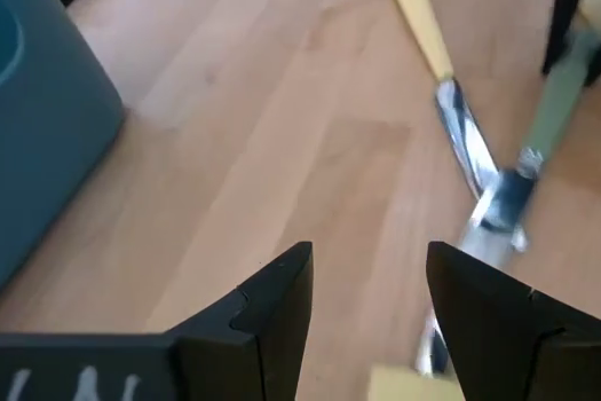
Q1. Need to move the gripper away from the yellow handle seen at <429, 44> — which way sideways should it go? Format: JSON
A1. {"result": "left"}

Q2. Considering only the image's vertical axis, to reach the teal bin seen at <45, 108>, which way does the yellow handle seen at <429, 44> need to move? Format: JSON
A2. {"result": "down"}

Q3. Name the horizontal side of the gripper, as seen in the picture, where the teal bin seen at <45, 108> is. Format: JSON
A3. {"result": "left"}

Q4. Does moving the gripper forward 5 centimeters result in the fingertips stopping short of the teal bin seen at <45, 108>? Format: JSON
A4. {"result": true}

